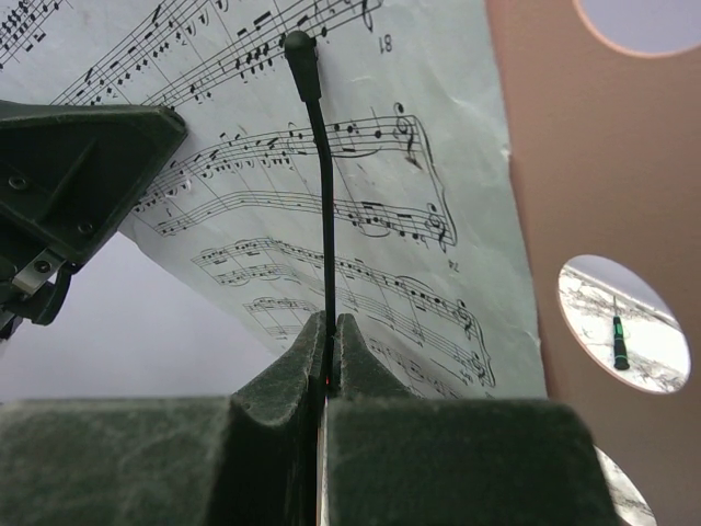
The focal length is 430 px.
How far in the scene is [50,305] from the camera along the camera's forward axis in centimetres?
23.5

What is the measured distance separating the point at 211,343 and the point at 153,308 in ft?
0.411

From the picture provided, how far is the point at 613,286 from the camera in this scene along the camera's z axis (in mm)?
734

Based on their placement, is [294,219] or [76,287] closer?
[294,219]

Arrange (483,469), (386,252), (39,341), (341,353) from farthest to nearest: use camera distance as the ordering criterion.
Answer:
(39,341) > (386,252) > (341,353) > (483,469)

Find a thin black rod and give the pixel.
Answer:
(323, 197)

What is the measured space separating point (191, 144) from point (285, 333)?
0.349 feet

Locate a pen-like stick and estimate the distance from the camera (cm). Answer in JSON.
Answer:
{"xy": [619, 340], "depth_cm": 65.1}

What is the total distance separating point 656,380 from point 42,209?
71.5 cm

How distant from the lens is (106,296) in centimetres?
68.7

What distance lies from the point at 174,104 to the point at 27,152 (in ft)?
0.226

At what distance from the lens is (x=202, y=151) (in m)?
0.161

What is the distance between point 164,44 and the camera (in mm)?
136

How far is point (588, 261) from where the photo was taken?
773 mm

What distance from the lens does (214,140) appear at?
0.511 ft

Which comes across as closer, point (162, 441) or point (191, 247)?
point (162, 441)

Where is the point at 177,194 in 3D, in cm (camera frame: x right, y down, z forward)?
(-7.4, -3.0, 17.9)

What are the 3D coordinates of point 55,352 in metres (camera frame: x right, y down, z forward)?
(-0.489, 0.141, 0.695)

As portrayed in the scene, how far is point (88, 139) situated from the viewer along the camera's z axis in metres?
0.162
